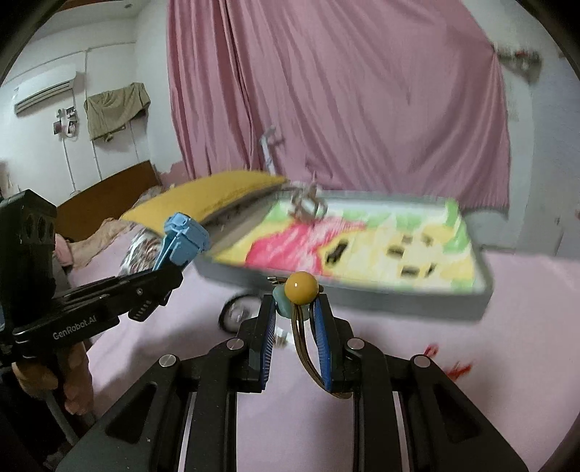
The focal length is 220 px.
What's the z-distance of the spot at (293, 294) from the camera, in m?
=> Roughly 0.111 meters.
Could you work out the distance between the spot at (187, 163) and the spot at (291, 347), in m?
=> Roughly 2.099 meters.
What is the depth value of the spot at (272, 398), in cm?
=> Roughly 14.0 centimeters.
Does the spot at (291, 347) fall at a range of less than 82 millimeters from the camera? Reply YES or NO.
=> NO.
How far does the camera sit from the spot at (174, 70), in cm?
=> Roughly 127.0 centimeters.
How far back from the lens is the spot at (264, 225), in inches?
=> Roughly 15.8 inches.
